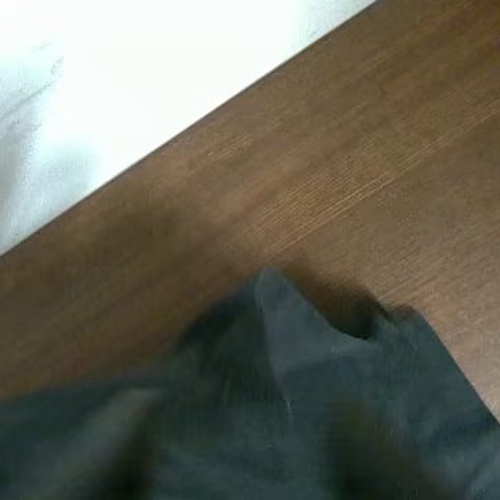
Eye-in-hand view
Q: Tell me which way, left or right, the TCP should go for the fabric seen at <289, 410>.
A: right
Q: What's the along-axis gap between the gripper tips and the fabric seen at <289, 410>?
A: approximately 18.2 cm
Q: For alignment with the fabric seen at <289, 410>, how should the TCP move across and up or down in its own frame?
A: 3.7 cm right, then 17.6 cm down
